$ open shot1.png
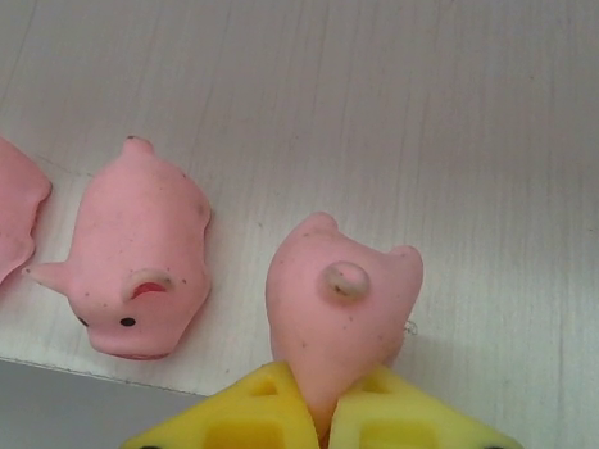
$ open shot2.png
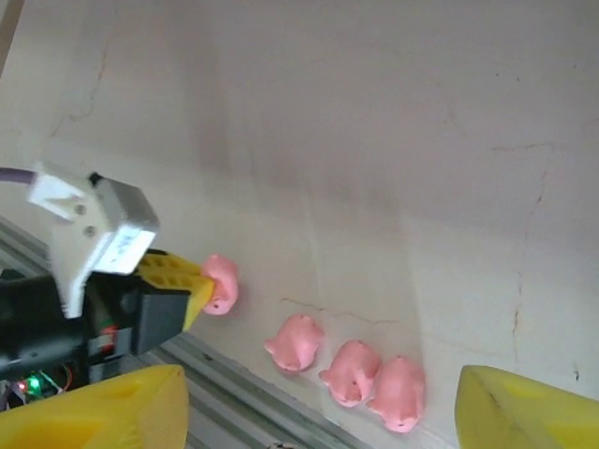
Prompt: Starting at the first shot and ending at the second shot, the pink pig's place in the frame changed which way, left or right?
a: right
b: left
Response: a

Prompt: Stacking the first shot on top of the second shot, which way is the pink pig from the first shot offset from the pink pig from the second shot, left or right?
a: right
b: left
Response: b

